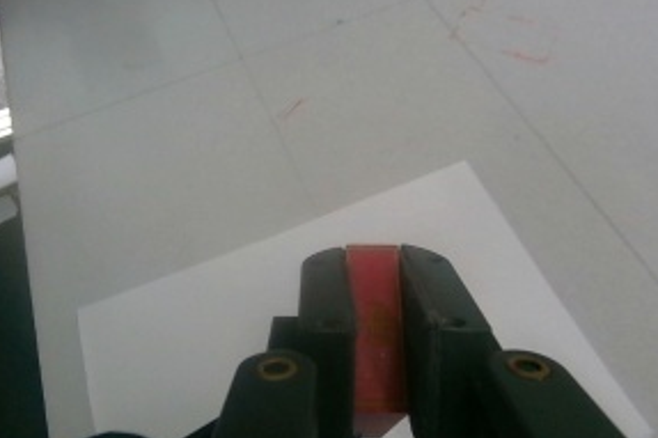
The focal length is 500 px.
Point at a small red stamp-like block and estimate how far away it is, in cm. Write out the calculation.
Location: (372, 260)
Edge pixels: (372, 247), (382, 435)
Size in pixels = sqrt((382 - 372)**2 + (435 - 247)**2) = 188 px
Physical size ~ 4.1 cm
Depth = focal length * physical size / size in pixels = 500 * 4.1 / 188 = 10.9 cm
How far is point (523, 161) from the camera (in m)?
0.186
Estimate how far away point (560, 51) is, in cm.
21.1
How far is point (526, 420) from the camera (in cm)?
6.0
